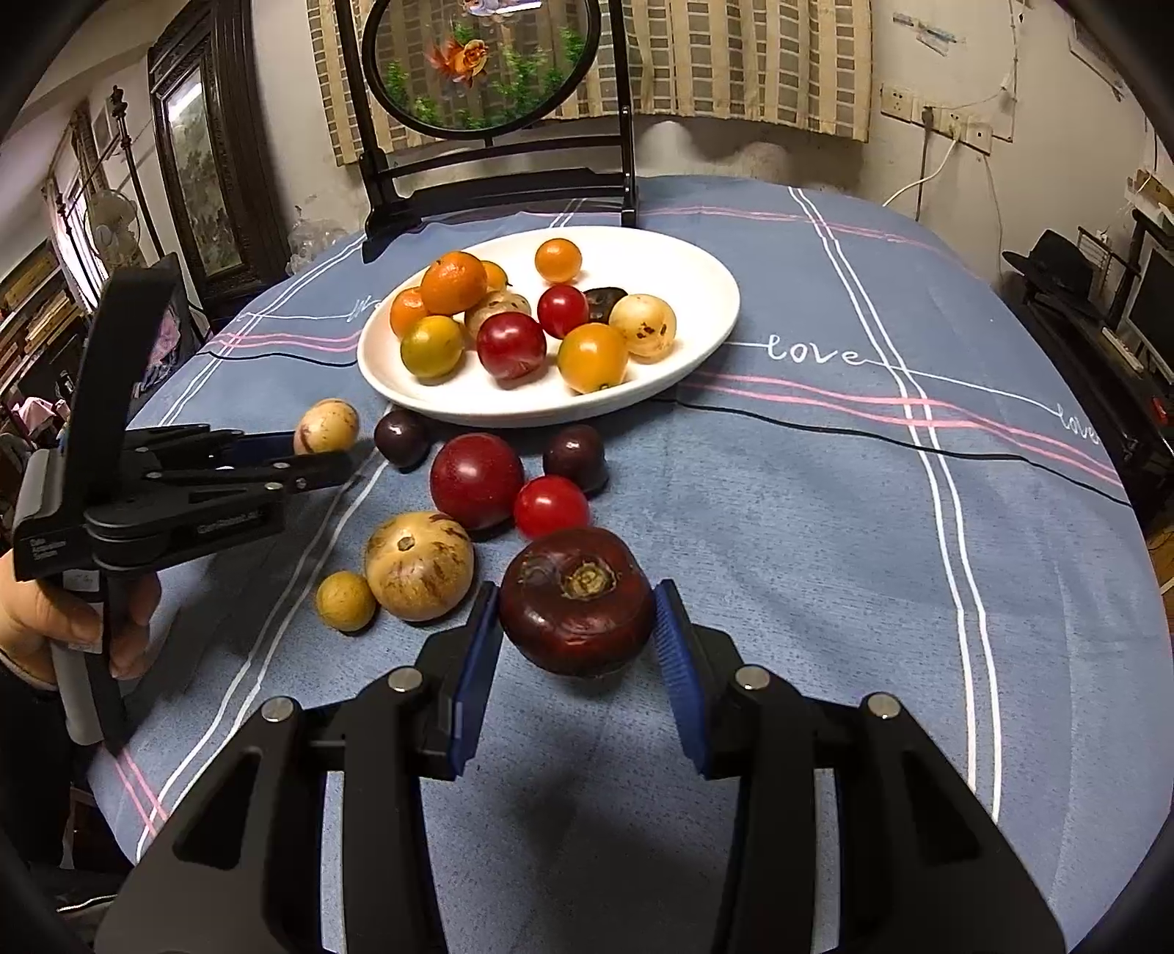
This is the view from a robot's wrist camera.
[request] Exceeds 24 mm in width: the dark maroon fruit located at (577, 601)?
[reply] yes
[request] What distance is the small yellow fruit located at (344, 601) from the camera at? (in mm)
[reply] 156 mm
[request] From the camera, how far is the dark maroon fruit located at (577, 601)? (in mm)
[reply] 109 mm
